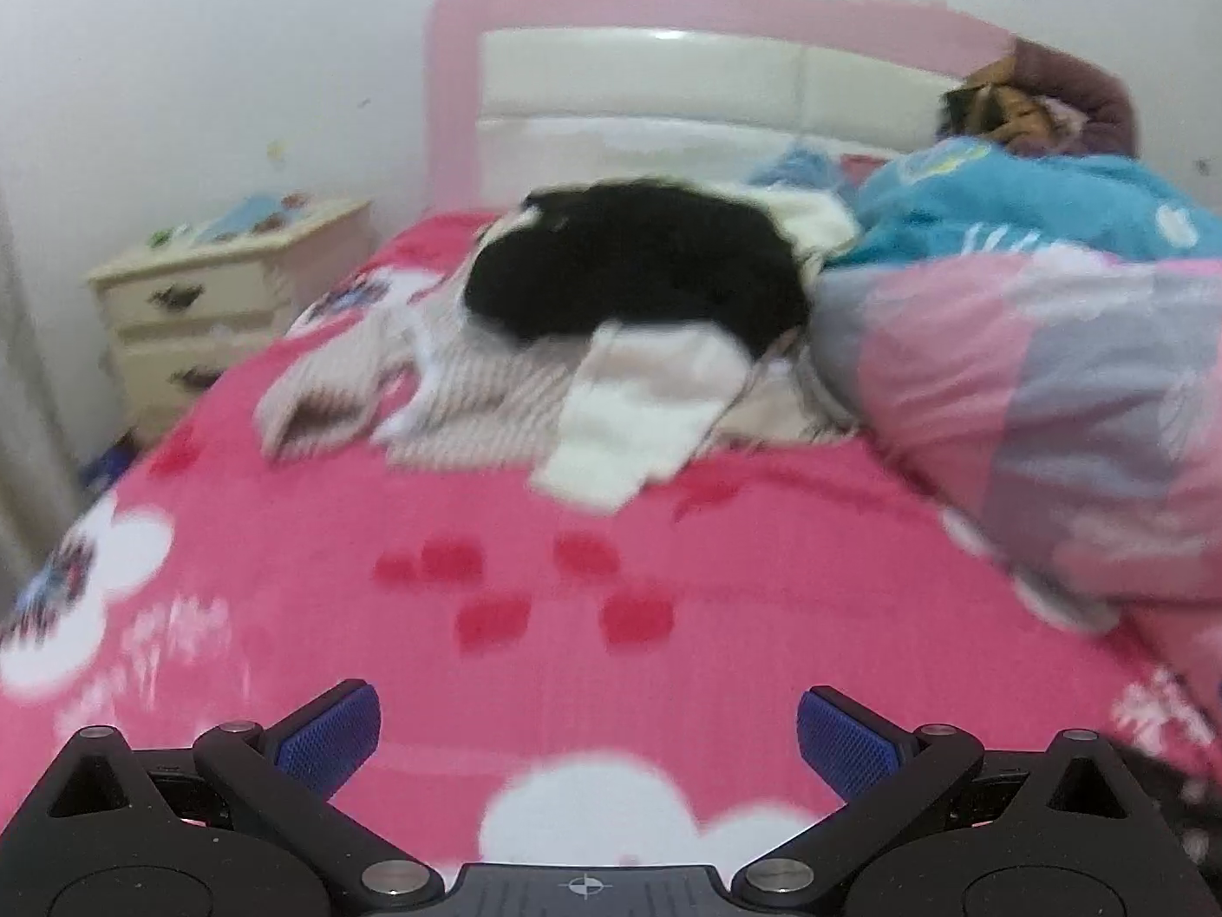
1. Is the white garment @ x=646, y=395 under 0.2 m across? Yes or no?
Yes.
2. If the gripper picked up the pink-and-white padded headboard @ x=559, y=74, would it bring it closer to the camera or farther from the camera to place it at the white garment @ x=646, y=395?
Closer.
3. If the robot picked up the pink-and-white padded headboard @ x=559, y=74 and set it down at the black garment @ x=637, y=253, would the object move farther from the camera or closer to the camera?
Closer.
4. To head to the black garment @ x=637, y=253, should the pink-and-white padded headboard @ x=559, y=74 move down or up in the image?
Down.
